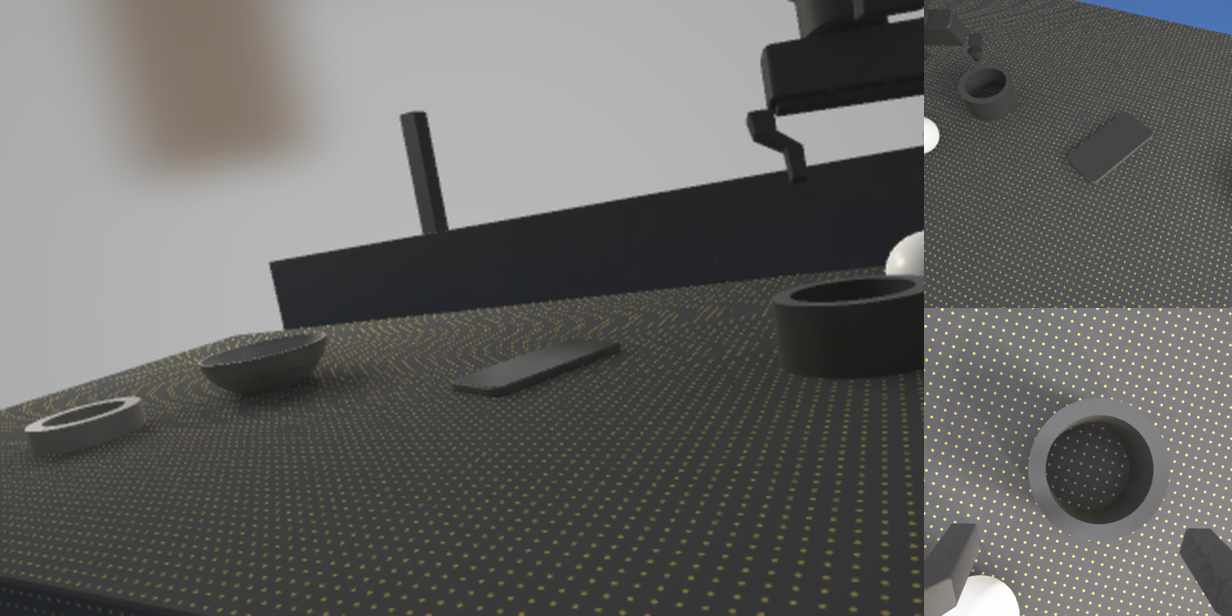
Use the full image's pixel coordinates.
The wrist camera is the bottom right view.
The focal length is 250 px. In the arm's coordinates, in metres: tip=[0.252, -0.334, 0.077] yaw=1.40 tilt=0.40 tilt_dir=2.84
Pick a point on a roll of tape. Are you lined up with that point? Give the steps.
Roll of tape: at (1137, 486)
Spot straight below the gripper: (1058, 493)
Error right in the picture ~ 0.060 m
Error up in the picture ~ 0.010 m
Picture right, in the arm's axes = (cos(yaw), sin(yaw)) = (cos(1.40), sin(1.40)) = (0.170, 0.985)
Picture up, in the arm's axes = (-sin(yaw), cos(yaw)) = (-0.985, 0.170)
Move = error right * picture right + error up * picture up = 0.060 * (0.170, 0.985) + 0.010 * (-0.985, 0.170) = (0.000, 0.061) m
Target = tip + move = (0.252, -0.334) + (0.000, 0.061) = (0.252, -0.273) m
Length of the move = sqrt(0.000**2 + 0.061**2) = 0.061 m
Lined up (within 0.02 m)? 0.061 >= 0.02, so no
